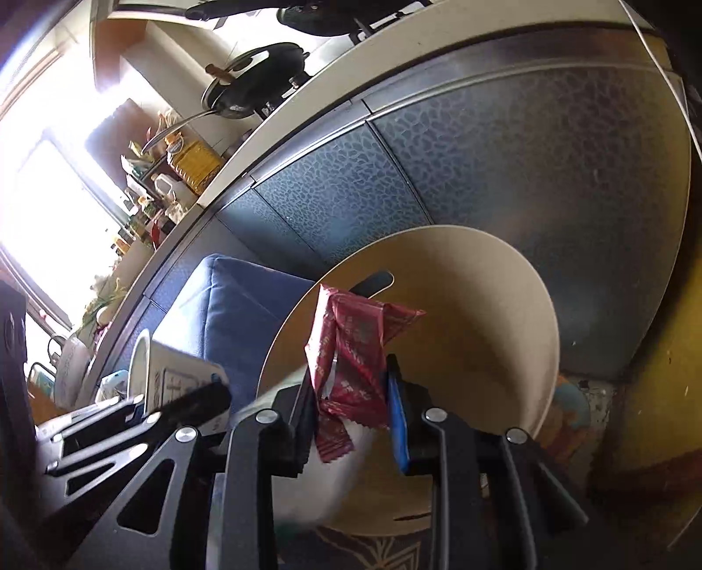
The tan round bin at (x=483, y=246) lies at roughly 6.6 inches from the camera.
From where the picture was taken, the cup at (x=176, y=377) is about 4.5 inches away.
Of the pair point (x=255, y=475) and the crumpled red wrapper at (x=351, y=347), the one farther out is the crumpled red wrapper at (x=351, y=347).
The camera's distance to point (x=350, y=343) comes out to 4.2 inches.
